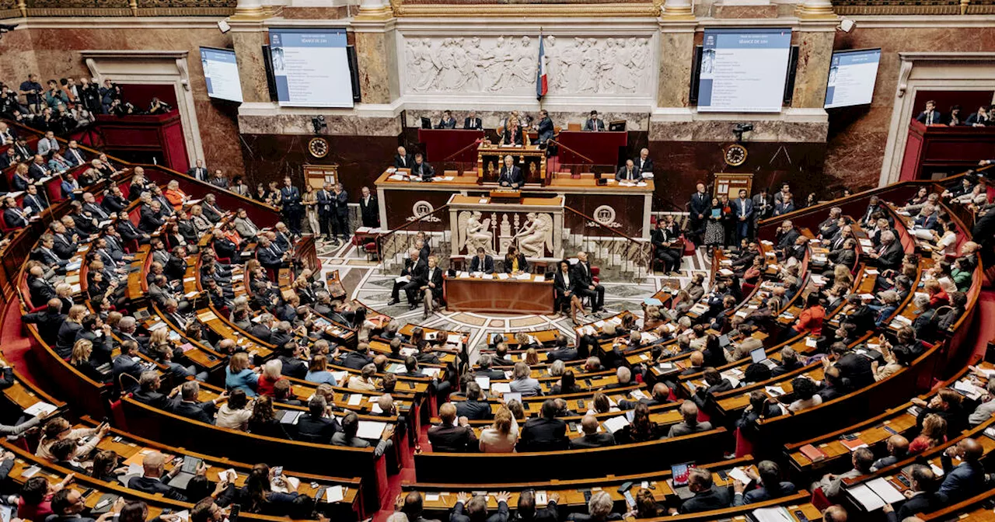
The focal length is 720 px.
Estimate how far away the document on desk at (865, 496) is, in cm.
614.1
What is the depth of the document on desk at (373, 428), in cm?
762.9
